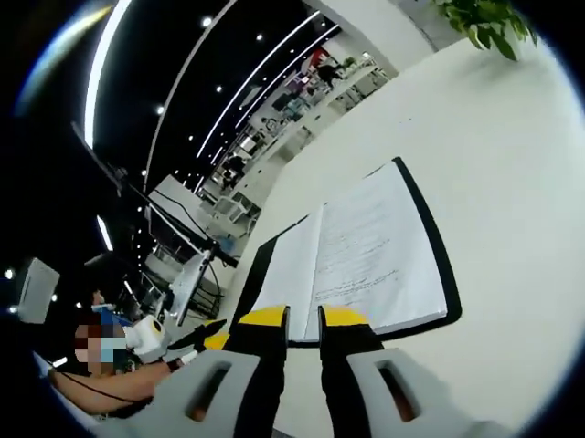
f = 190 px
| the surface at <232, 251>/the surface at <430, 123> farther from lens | surface at <232, 251> |
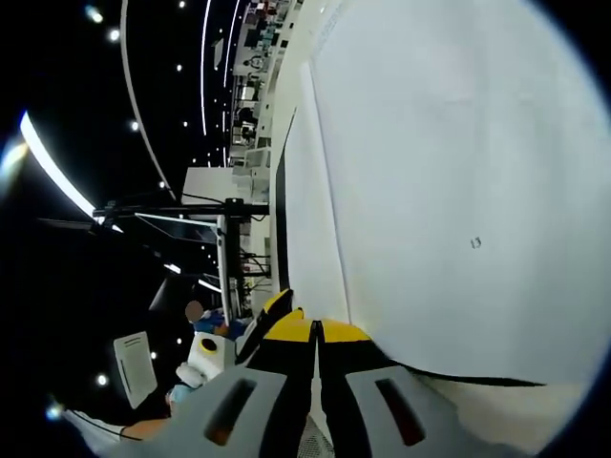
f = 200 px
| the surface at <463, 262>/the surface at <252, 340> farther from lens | surface at <252, 340> |
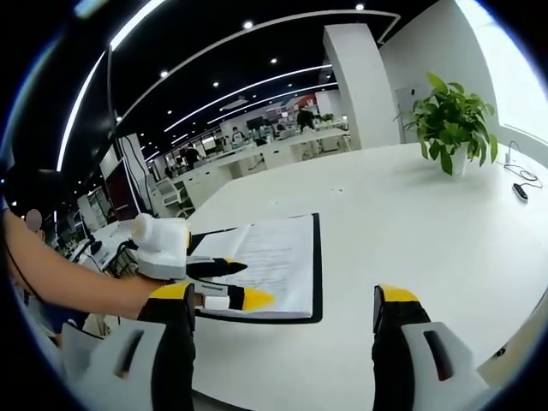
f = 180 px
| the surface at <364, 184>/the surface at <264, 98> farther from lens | surface at <264, 98> |
